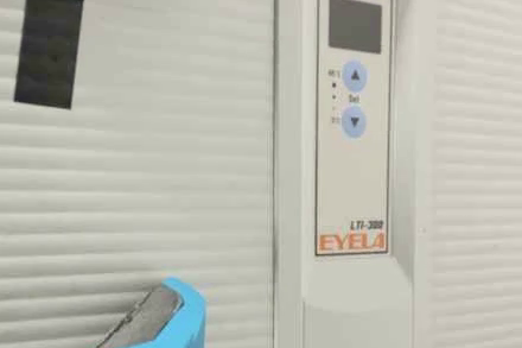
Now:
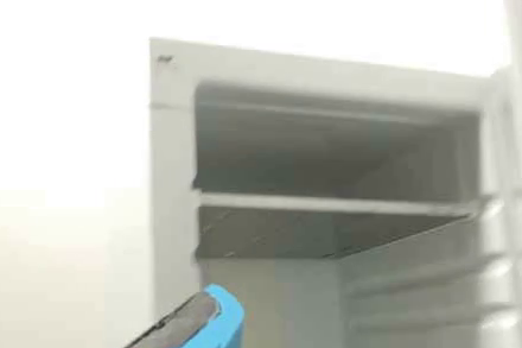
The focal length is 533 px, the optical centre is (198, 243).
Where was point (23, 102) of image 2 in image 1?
out of view
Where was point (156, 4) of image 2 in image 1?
out of view
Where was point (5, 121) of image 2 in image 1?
out of view
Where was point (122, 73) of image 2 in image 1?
out of view
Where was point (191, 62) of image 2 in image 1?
out of view
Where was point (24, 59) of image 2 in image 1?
out of view
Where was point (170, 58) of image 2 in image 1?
out of view
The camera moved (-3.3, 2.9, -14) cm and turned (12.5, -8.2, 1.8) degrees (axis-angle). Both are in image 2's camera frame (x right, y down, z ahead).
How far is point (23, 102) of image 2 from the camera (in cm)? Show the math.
Same point in image 1: out of view, so can't triangulate
Depth by eye: about 41.7 cm
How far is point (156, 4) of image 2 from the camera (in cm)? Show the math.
Same point in image 1: out of view, so can't triangulate
Depth by eye: about 44.8 cm
